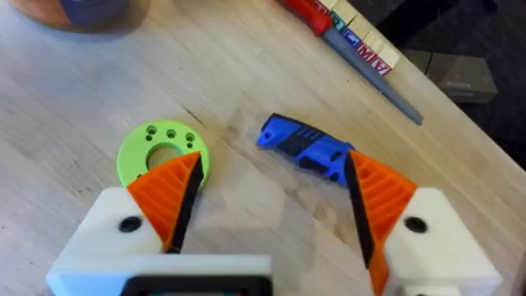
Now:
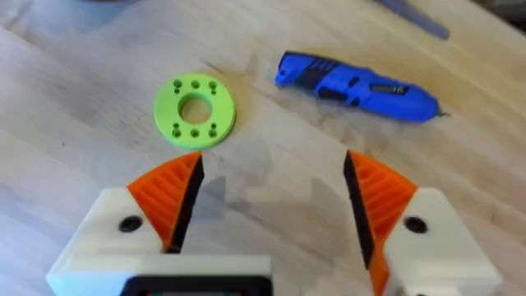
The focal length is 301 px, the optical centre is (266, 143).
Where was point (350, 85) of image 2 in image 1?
[332, 159]
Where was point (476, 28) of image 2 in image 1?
[445, 118]
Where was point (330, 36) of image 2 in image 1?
[316, 104]
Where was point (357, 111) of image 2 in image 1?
[333, 185]
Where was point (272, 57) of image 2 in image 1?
[257, 114]
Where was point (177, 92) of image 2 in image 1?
[148, 139]
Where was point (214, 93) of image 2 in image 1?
[189, 146]
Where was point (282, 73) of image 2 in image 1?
[266, 136]
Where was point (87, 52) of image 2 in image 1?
[51, 75]
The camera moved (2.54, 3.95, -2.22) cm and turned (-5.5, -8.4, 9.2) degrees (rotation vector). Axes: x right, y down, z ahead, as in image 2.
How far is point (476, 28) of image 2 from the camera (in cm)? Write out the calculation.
Match in image 1: (445, 118)
Lens distortion: small
Without the rotation = (445, 118) rotated by (5.5, 8.4, -9.2) degrees = (505, 48)
Parallax in x = 505 − 476 = 29 px
Pixels from centre = 505 − 266 = 239 px
Depth = (focal length × move right − pixels from centre × move ahead) ÷ parallax = (301 × 2.54 − 239 × (-2.22)) ÷ 29 = (764.54 − (-530.58)) ÷ 29 = 1295.12 ÷ 29 = 44.7 cm
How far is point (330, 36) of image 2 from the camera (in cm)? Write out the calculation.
Match in image 1: (316, 104)
Lens distortion: small
Without the rotation = (316, 104) rotated by (5.5, 8.4, -9.2) degrees = (354, 61)
Parallax in y = 61 − 36 = 25 px
Pixels from centre = 61 − 143 = -82 px
Depth = (focal length × move down − pixels from centre × move ahead) ÷ parallax = (301 × 3.95 − (-82) × (-2.22)) ÷ 25 = (1188.95 − 182.04) ÷ 25 = 1006.91 ÷ 25 = 40.3 cm
